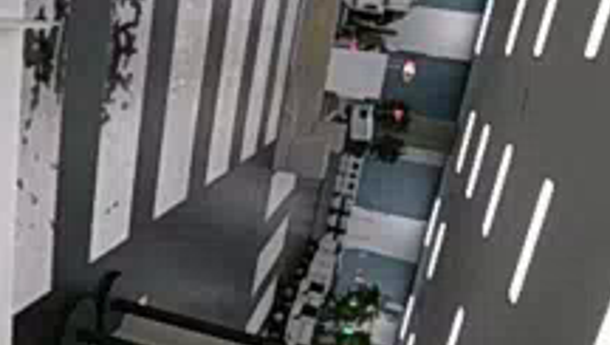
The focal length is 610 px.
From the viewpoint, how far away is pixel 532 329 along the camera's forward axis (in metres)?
5.646

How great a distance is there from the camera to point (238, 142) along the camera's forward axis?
4.881m

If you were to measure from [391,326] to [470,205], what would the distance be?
508.9 cm

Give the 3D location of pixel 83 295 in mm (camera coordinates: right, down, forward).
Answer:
(-978, 542, 2562)

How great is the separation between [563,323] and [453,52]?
10.315 m

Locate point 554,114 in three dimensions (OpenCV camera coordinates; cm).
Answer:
(246.3, -56.5, 681.1)

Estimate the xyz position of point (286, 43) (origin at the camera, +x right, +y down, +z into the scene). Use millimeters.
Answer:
(-205, -1224, 6036)

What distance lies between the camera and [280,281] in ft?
32.321

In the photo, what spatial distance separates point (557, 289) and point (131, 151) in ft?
12.803

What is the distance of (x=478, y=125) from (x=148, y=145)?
31.692 ft

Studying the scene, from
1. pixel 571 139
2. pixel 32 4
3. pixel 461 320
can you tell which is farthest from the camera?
pixel 461 320

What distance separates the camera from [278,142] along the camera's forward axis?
6735mm

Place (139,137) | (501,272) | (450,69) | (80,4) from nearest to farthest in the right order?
(80,4), (139,137), (501,272), (450,69)

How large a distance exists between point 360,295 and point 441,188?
462.7cm

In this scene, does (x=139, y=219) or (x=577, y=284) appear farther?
(x=577, y=284)

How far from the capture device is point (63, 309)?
2.396 meters

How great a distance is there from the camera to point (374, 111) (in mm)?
14465

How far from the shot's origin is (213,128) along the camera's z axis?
407.3 cm

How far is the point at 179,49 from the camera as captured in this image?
3172mm

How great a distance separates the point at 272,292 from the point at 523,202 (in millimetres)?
3682

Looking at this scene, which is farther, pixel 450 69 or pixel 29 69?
pixel 450 69

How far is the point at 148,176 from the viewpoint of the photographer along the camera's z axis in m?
3.066

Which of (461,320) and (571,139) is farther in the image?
(461,320)
